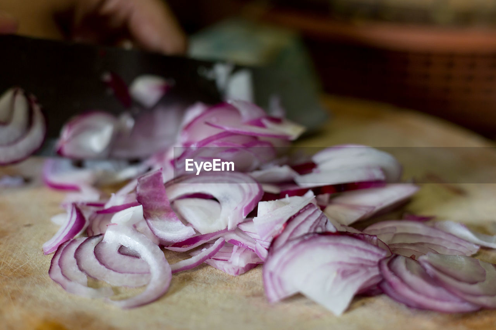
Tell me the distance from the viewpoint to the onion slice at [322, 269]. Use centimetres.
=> 19.2
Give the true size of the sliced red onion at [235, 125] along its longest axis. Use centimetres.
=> 5.5
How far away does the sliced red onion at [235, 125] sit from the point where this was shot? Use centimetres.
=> 25.7
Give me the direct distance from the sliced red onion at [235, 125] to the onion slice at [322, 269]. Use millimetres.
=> 90
